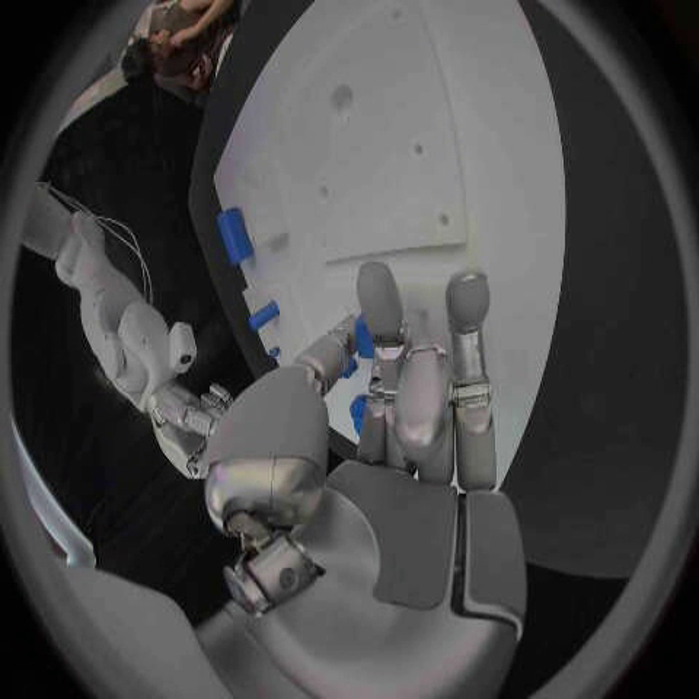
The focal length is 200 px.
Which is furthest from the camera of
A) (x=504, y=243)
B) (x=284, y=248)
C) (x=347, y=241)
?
(x=284, y=248)

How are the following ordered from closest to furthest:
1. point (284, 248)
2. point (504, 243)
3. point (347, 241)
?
1. point (504, 243)
2. point (347, 241)
3. point (284, 248)

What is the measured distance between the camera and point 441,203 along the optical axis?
8.9cm

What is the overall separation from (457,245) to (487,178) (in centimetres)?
3.6

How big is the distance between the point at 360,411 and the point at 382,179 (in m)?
0.173

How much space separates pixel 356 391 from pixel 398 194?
0.165m

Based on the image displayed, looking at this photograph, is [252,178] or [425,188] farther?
[252,178]

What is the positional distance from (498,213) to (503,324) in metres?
0.053

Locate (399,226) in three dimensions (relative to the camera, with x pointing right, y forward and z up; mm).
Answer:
(28, 108, 59)

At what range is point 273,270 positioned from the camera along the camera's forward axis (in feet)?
0.662

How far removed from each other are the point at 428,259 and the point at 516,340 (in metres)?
0.070

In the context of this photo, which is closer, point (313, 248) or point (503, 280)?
point (503, 280)

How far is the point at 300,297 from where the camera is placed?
194 millimetres

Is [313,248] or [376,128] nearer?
[376,128]

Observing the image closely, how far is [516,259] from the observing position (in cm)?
8.4

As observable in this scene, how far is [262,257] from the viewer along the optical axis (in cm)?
20.4

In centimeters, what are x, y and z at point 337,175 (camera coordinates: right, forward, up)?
(-1.0, 11.5, 9.5)

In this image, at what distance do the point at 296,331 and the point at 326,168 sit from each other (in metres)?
0.145

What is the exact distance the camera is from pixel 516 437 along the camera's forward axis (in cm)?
12.4

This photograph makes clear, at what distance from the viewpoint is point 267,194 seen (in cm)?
15.8

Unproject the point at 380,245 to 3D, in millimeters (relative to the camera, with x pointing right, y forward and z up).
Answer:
(18, 121, 54)

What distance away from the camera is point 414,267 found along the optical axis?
120 millimetres

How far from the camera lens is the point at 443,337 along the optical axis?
0.126 metres
